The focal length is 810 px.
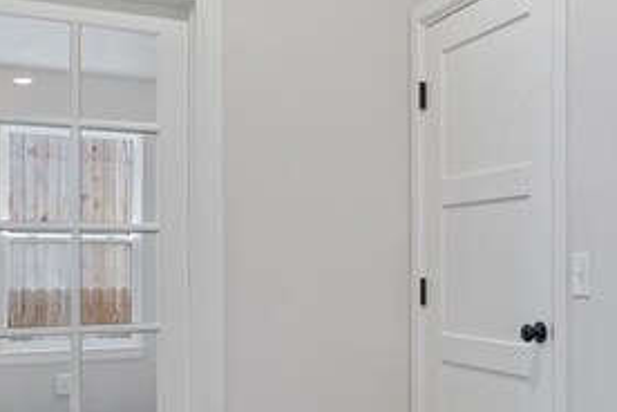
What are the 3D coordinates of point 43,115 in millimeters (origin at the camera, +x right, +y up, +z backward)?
(-890, 302, -2951)

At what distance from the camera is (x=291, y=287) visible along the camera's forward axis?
312 centimetres

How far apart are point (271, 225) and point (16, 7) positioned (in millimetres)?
1128

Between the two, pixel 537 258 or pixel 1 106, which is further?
pixel 1 106

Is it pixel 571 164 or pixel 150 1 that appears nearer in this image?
pixel 571 164

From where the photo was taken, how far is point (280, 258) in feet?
10.2

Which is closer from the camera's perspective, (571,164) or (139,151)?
(571,164)

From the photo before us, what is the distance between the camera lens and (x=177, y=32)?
10.3 ft

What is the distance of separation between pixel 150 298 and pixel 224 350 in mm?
324

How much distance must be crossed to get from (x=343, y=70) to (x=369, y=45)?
0.16 m

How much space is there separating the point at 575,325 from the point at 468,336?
2.08 ft

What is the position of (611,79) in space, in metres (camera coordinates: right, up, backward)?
(0.84, 0.35, -2.17)

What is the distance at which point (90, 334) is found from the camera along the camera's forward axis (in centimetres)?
294

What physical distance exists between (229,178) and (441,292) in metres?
0.91

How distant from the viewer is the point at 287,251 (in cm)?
312

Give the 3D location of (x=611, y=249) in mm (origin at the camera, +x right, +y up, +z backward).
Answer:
(837, -119, -2130)

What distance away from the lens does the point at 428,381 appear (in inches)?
123

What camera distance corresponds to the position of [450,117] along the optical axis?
3037 mm

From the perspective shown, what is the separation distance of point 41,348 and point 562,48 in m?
1.99

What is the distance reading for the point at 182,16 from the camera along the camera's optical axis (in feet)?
10.3

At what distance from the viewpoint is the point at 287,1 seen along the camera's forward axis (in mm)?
3193
